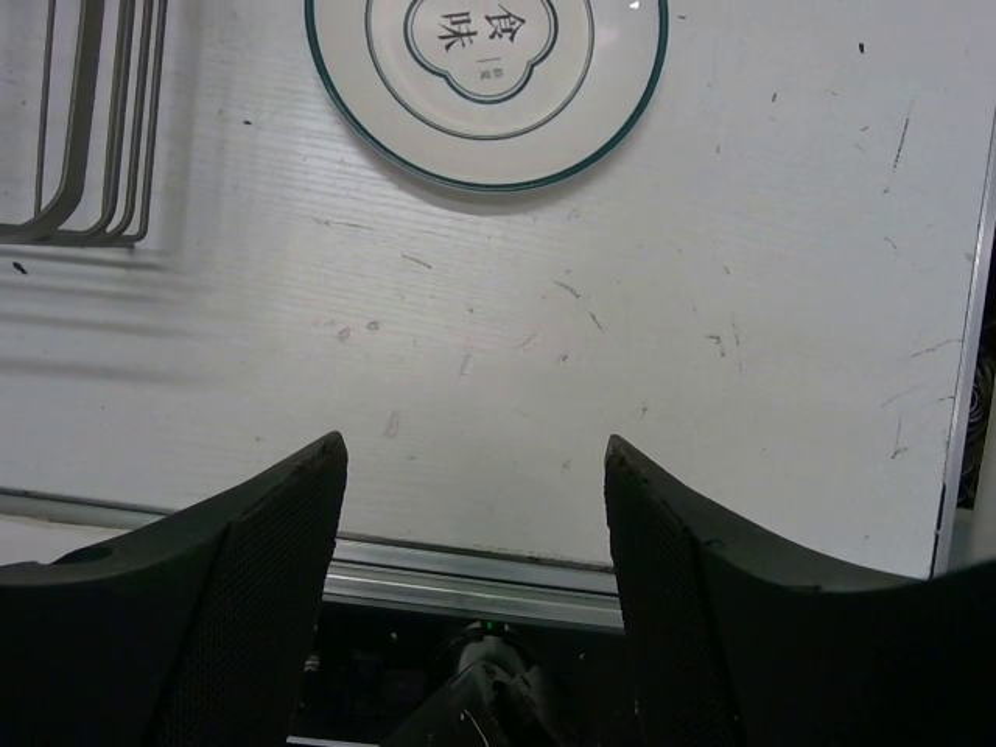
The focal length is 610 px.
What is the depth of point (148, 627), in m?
0.065
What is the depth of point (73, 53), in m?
0.295
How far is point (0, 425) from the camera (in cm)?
29.4
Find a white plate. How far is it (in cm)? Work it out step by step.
Location: (483, 94)
Edge pixels: (332, 95), (651, 95)
Size in the image = 651 − 332 = 319 px
True size ≈ 15.9 cm
Depth = focal length × true size / size in the image = 610 × 15.9 / 319 = 30.4 cm
